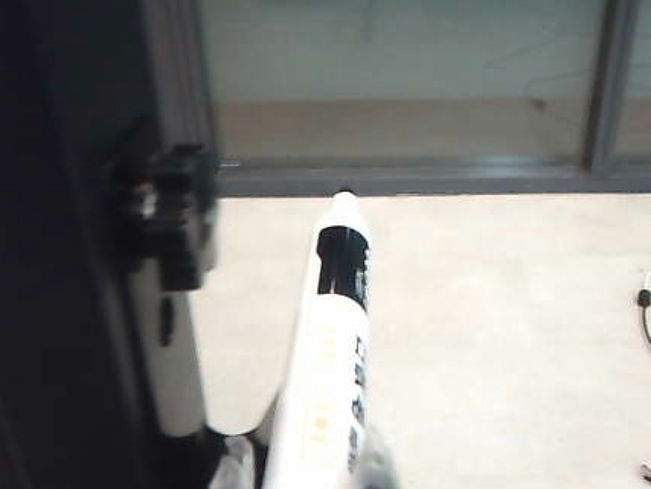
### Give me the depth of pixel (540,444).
115.7 cm

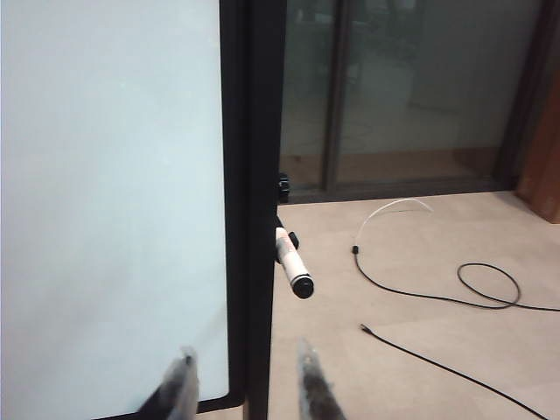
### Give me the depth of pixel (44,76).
22.4 cm

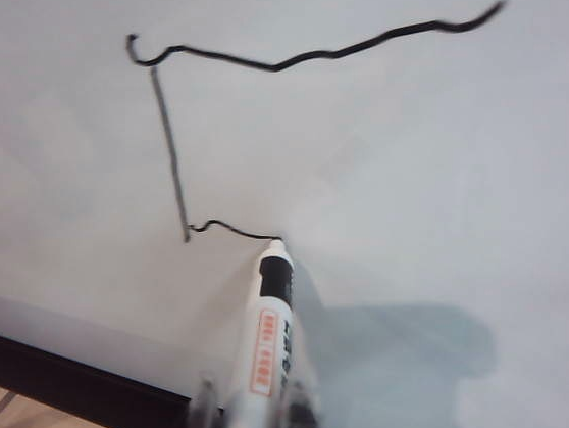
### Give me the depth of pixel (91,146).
20.7 cm

